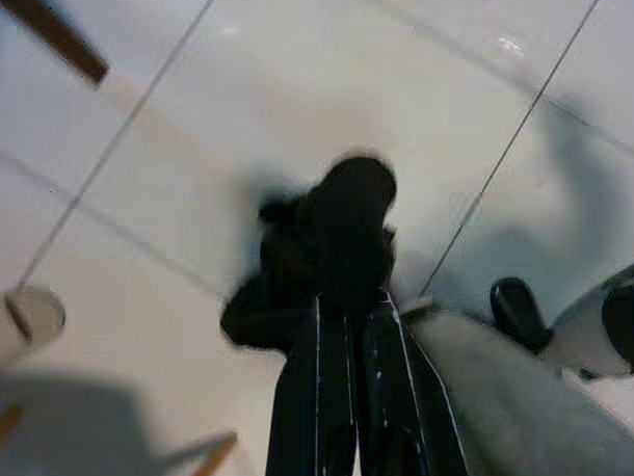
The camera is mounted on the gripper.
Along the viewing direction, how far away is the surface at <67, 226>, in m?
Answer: around 0.656 meters
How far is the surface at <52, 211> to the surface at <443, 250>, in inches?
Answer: around 24.5 inches
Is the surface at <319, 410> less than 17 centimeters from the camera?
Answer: yes
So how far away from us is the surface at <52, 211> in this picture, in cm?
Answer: around 66.5 centimeters
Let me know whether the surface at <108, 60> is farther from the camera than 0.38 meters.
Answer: yes
